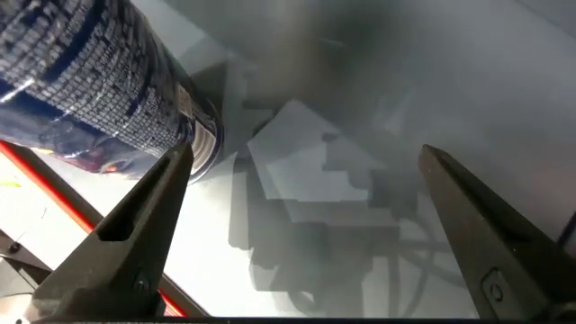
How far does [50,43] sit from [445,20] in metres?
0.240

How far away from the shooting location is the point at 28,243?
0.193 meters

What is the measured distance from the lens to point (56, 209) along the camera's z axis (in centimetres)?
19.4

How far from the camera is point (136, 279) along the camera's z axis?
0.074 meters

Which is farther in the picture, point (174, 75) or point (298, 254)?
point (298, 254)

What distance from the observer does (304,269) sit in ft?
0.589

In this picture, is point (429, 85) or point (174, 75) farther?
point (429, 85)

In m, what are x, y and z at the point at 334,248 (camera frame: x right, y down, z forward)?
(0.029, 0.054, 0.182)

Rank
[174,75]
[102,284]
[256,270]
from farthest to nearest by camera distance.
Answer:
[256,270] → [174,75] → [102,284]

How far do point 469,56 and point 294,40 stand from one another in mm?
126

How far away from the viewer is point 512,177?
0.622ft

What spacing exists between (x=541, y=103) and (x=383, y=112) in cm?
10.9

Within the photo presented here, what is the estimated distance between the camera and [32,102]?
7.6cm

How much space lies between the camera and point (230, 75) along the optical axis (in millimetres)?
212

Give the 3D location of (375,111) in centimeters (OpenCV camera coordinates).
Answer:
(6.0, -3.5, 20.1)

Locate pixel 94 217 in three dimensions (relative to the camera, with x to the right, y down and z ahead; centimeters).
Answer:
(-12.8, 3.7, 19.3)

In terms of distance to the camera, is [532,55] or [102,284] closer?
[102,284]

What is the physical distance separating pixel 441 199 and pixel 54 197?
0.231 metres

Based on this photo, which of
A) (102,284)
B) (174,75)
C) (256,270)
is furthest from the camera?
(256,270)

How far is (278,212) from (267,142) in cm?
4.7

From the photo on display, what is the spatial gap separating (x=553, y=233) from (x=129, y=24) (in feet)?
0.819

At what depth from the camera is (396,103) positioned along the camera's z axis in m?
0.202

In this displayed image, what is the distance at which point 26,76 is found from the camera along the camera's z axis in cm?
7.0
